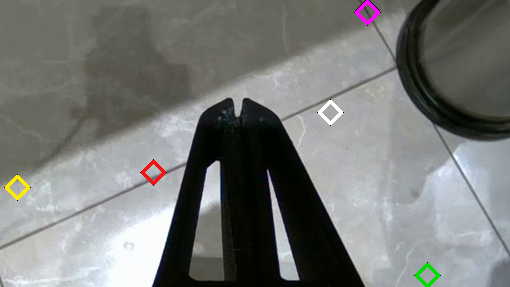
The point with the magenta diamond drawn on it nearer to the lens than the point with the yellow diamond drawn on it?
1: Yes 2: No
2
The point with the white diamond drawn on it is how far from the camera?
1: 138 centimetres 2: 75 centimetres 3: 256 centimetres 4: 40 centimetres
2
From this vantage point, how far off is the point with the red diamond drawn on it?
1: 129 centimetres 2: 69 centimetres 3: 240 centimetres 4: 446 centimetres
2
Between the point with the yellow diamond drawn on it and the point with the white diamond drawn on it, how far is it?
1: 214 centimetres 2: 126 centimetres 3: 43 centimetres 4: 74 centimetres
3
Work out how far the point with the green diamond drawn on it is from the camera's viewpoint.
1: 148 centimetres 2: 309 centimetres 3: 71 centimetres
3
